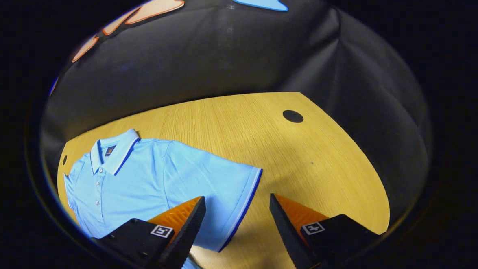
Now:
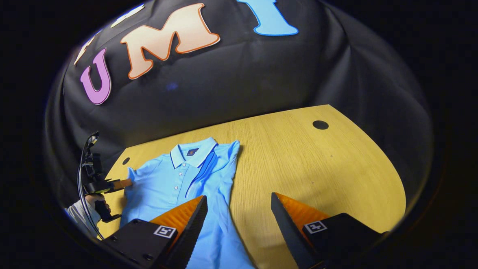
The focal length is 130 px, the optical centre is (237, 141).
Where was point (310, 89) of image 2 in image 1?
[281, 73]
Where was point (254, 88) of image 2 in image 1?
[202, 59]
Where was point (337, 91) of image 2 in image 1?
[311, 80]
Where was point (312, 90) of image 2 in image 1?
[283, 75]
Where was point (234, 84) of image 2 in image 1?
[176, 53]
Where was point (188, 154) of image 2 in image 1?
[106, 153]
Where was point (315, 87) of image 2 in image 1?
[287, 72]
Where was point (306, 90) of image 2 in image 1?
[276, 71]
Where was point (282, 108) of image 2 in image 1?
[239, 90]
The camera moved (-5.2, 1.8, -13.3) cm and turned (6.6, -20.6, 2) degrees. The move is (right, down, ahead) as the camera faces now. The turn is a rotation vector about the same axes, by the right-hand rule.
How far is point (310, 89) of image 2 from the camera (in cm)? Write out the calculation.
Match in image 1: (281, 73)
Lens distortion: too large to triangulate
Depth by eye ≈ 43.3 cm
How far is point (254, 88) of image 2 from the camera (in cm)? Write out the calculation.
Match in image 1: (202, 59)
Lens distortion: too large to triangulate
Depth by eye ≈ 41.9 cm
